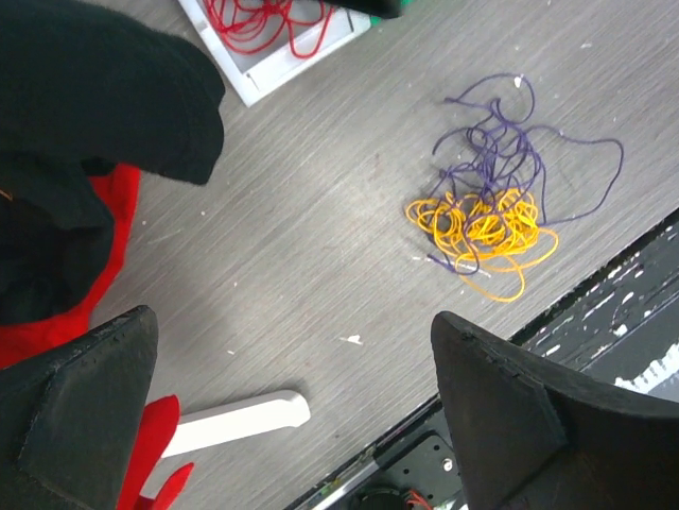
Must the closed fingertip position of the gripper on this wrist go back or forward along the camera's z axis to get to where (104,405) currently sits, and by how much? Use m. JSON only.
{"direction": "back", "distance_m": 0.046}

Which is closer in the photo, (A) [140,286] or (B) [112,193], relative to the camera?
(B) [112,193]

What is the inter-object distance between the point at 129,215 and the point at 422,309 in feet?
0.95

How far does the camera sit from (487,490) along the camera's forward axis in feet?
0.35

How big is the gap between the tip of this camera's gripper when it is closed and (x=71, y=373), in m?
0.07

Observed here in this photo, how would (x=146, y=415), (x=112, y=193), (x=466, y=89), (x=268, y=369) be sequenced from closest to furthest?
(x=146, y=415), (x=112, y=193), (x=466, y=89), (x=268, y=369)

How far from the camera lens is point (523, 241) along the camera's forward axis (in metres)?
0.41

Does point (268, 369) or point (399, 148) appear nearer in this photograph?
point (399, 148)

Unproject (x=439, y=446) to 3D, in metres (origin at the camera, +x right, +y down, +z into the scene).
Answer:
(0.102, 0.197, 0.479)

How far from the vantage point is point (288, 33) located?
39.1 centimetres

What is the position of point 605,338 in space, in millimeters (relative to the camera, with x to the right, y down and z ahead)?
(263, 83, 477)

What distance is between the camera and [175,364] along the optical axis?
1.450 ft

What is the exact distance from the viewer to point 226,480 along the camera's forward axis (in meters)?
0.47

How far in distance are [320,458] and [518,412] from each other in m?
0.43

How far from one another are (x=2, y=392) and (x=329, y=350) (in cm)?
39.2

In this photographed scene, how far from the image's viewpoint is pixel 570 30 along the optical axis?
419mm

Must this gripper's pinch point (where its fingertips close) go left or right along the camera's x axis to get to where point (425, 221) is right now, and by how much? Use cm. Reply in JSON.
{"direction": "right", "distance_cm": 9.4}

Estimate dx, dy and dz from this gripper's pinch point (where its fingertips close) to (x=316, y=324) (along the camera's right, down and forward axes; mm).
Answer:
(-8, 49, 300)

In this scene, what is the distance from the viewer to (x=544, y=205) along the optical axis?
44.8 cm

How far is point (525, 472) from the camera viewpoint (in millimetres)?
89

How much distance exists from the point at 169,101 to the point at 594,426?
5.99 inches

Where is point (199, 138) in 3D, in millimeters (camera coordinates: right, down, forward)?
(-55, -45, 175)

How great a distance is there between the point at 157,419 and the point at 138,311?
229 millimetres

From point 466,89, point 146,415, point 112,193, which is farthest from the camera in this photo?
point 466,89

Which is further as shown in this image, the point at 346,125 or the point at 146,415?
the point at 346,125

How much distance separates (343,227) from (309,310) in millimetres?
87

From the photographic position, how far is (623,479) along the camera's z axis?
6.4 centimetres
